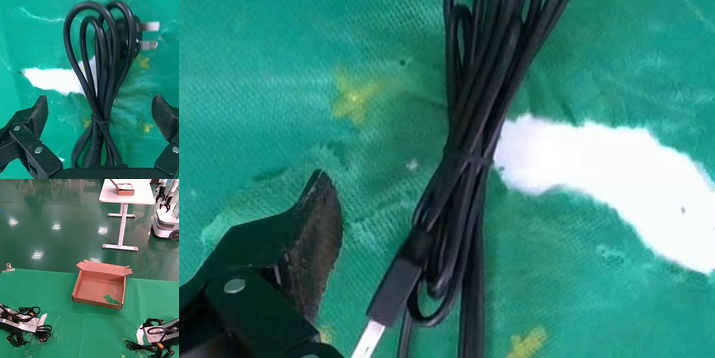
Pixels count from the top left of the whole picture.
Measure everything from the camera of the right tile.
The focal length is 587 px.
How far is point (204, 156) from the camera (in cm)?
14.0
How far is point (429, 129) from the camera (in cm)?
14.9
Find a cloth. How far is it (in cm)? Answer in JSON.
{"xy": [607, 173], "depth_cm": 15.8}
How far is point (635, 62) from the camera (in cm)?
15.7
